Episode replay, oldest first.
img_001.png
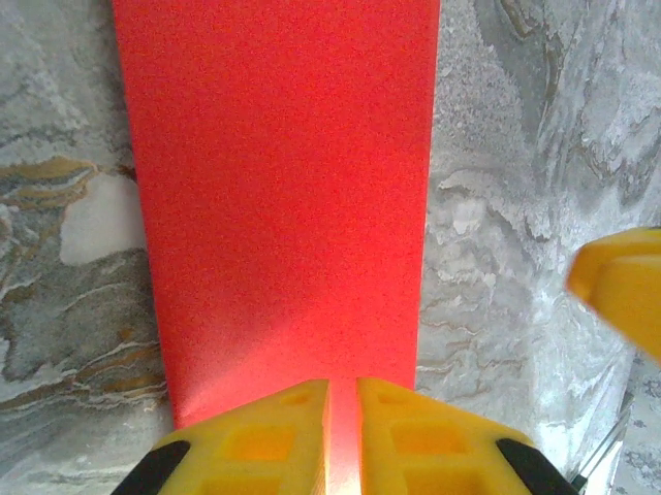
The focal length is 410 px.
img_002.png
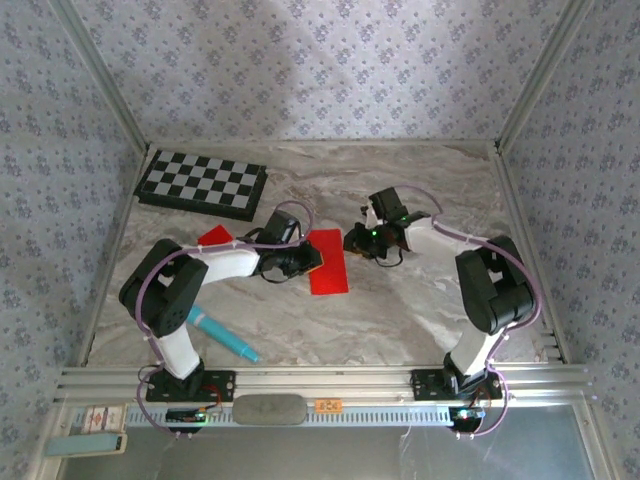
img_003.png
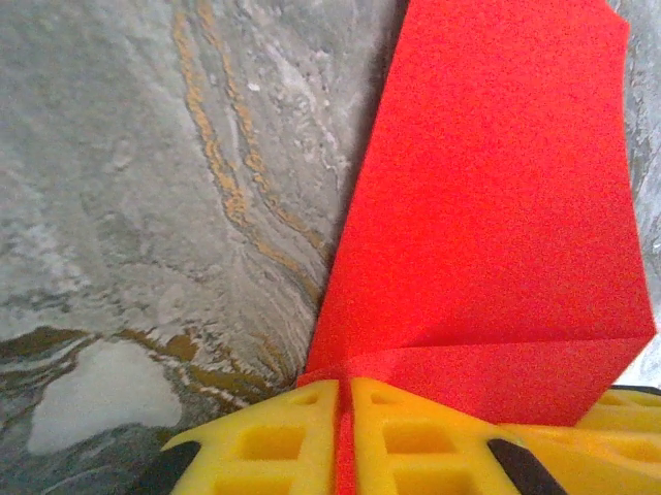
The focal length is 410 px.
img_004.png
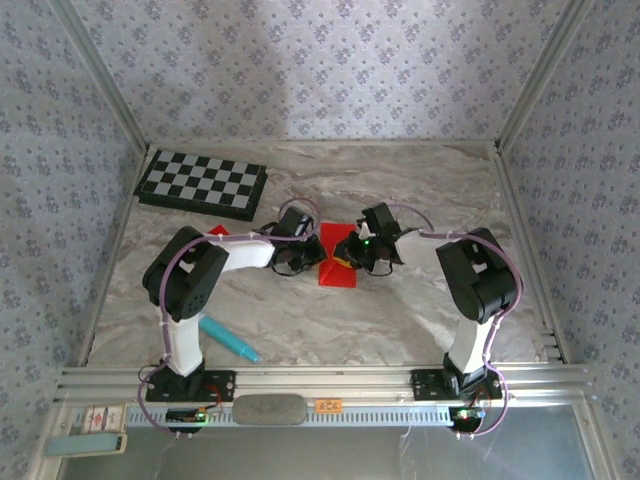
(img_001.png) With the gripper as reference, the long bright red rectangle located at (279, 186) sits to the left.
